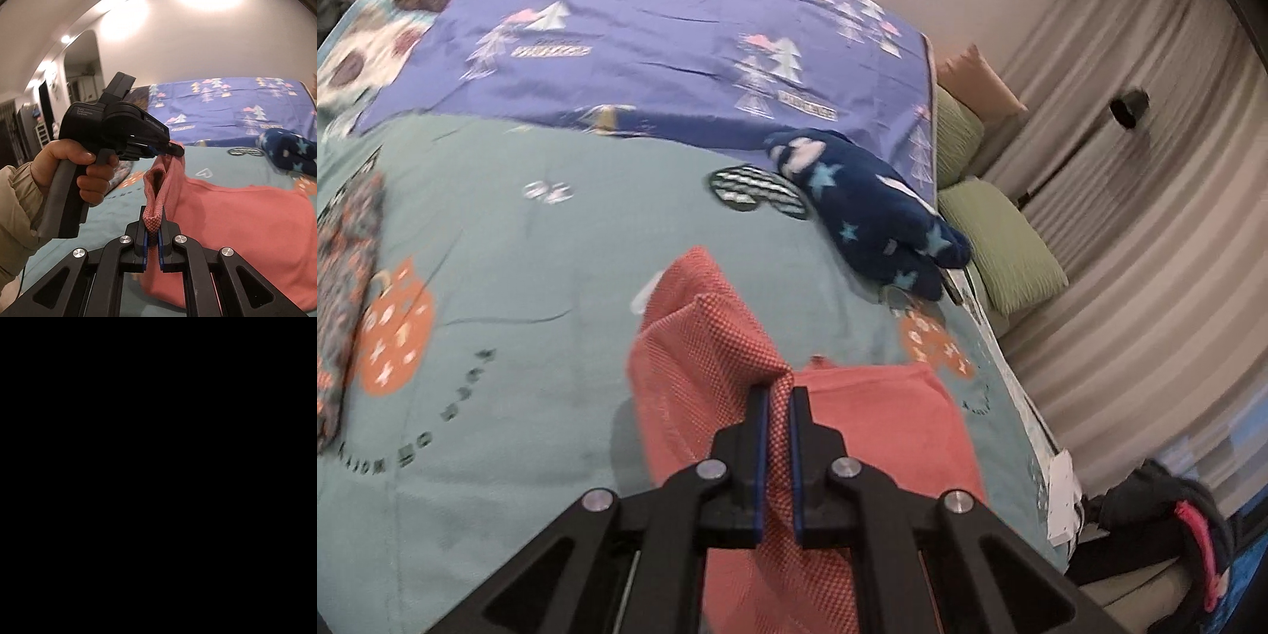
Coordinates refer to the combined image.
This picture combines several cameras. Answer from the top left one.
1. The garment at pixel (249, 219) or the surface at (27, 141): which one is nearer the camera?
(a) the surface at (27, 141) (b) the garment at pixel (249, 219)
b
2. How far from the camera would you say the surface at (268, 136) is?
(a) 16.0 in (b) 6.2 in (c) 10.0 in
a
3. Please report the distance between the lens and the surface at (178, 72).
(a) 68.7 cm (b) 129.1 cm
b
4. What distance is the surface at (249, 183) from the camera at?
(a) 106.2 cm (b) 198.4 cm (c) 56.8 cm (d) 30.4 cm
d
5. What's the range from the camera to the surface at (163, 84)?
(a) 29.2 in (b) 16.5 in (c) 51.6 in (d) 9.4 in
c
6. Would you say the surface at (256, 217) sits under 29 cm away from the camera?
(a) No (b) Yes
b
